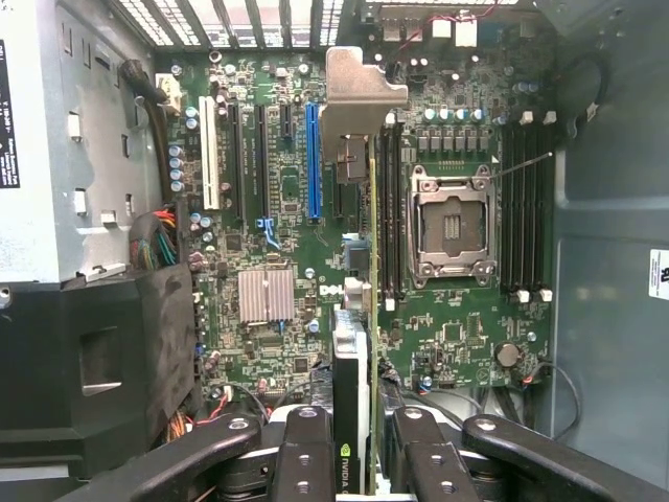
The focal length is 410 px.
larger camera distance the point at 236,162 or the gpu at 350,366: point at 236,162
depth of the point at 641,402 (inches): 10.3
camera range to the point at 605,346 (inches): 11.6
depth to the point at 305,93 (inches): 12.9
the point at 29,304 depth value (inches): 7.4
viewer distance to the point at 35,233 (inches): 7.3
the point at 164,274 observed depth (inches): 10.3
